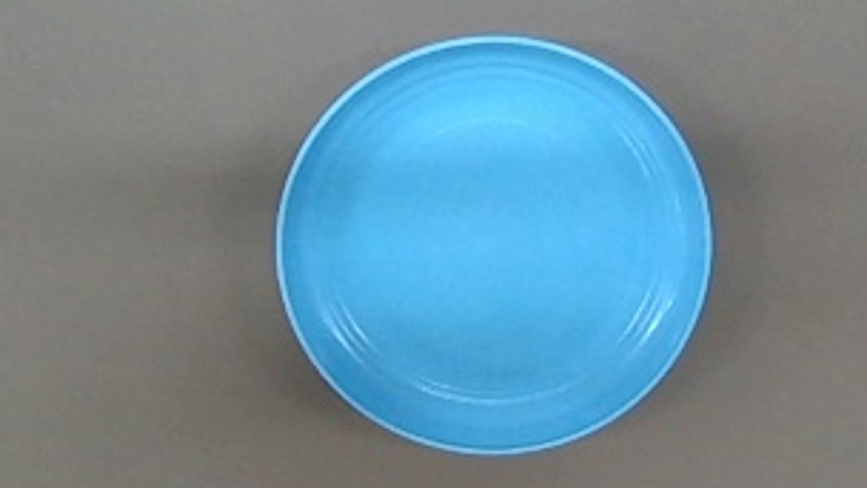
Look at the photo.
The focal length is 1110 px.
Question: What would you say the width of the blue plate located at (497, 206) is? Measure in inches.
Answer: Approximately 7.8 inches.

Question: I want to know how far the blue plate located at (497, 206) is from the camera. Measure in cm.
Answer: Approximately 51.8 centimeters.

